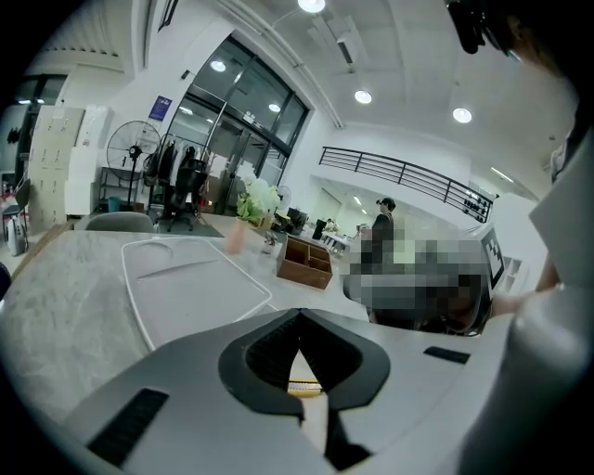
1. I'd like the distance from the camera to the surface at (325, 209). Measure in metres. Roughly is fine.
6.7 metres
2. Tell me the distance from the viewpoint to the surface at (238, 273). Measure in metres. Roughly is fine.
0.3 metres
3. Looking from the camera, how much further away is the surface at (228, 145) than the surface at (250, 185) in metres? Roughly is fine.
2.5 metres
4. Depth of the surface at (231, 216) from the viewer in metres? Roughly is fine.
3.8 metres
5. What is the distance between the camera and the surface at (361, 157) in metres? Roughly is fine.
4.0 metres
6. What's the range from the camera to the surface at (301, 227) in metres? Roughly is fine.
4.9 metres
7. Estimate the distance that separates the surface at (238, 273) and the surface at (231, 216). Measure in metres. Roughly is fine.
4.0 metres
